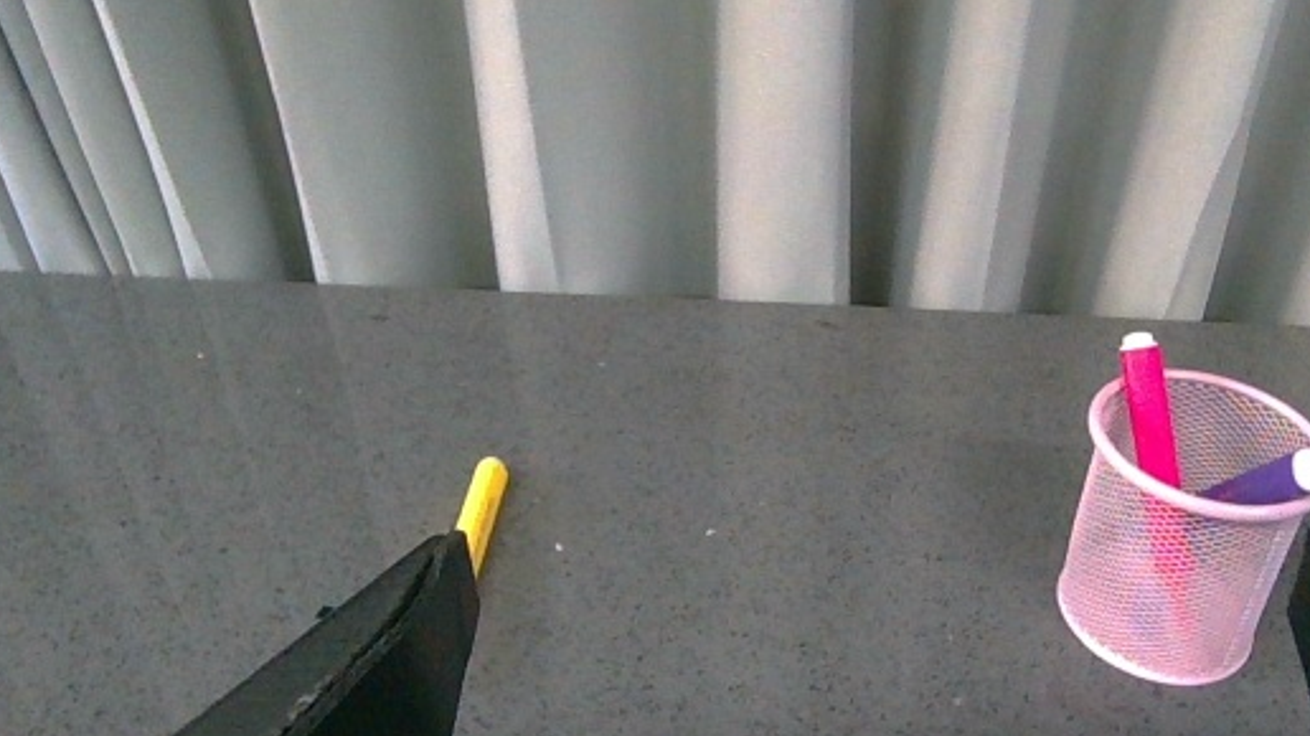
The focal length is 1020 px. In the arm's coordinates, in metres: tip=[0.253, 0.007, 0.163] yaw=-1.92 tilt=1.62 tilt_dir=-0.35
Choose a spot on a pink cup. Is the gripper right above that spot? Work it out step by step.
Pink cup: pixel (1166, 582)
Where the gripper would land: below the image
Offset right in the image ~ 0.145 m
Offset up in the image ~ 0.221 m
Image right, in the arm's axes = (cos(yaw), sin(yaw)) = (cos(-1.92), sin(-1.92)) = (-0.342, -0.940)
Image up, in the arm's axes = (-sin(yaw), cos(yaw)) = (0.940, -0.342)
Move = offset right * image right + offset up * image up = 0.145 * (-0.342, -0.940) + 0.221 * (0.940, -0.342) = (0.158, -0.212) m
New position = tip + move = (0.253, 0.007) + (0.158, -0.212) = (0.411, -0.205) m
Length of the move = sqrt(0.158**2 + (-0.212)**2) = 0.264 m
Lined up (within 0.02 m)? 0.264 >= 0.02, so no
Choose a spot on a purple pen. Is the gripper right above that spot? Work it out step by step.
Purple pen: pixel (1306, 470)
Where the gripper would land: below the image
Offset right in the image ~ 0.191 m
Offset up in the image ~ 0.229 m
Image right, in the arm's axes = (cos(yaw), sin(yaw)) = (cos(-1.92), sin(-1.92)) = (-0.342, -0.940)
Image up, in the arm's axes = (-sin(yaw), cos(yaw)) = (0.940, -0.342)
Move = offset right * image right + offset up * image up = 0.191 * (-0.342, -0.940) + 0.229 * (0.940, -0.342) = (0.150, -0.258) m
New position = tip + move = (0.253, 0.007) + (0.150, -0.258) = (0.403, -0.251) m
Length of the move = sqrt(0.150**2 + (-0.258)**2) = 0.298 m
Lined up (within 0.02 m)? 0.298 >= 0.02, so no
